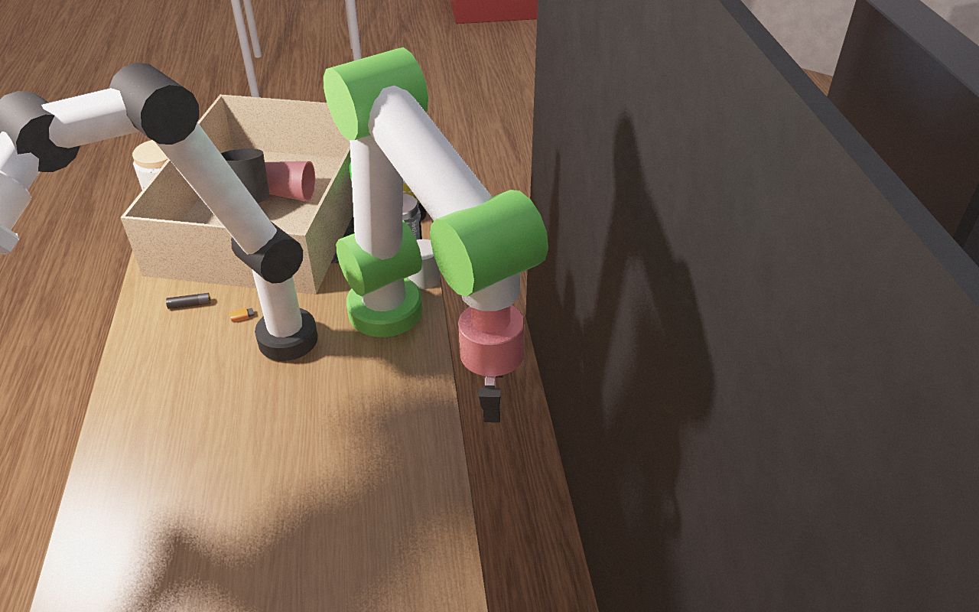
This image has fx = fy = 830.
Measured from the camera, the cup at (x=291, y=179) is 1.49 metres away.
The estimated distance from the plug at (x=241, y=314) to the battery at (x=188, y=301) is 0.09 metres.
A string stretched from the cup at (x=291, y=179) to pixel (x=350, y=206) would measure 0.12 metres.
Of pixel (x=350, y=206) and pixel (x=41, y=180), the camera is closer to pixel (x=350, y=206).
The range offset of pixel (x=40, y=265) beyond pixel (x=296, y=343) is 1.12 metres.
